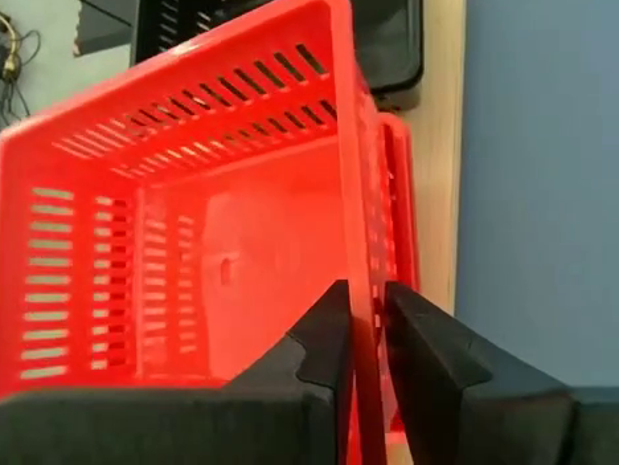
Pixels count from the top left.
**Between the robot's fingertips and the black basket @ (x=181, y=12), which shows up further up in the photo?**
the black basket @ (x=181, y=12)

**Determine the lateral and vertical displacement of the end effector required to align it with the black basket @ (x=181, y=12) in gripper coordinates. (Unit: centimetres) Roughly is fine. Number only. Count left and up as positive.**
[+10, +9]

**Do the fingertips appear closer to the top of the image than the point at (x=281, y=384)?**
yes

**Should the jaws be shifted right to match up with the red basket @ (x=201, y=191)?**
no

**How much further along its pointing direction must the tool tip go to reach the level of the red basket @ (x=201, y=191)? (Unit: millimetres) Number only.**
102

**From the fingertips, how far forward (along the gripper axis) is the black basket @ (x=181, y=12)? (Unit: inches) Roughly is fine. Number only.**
7

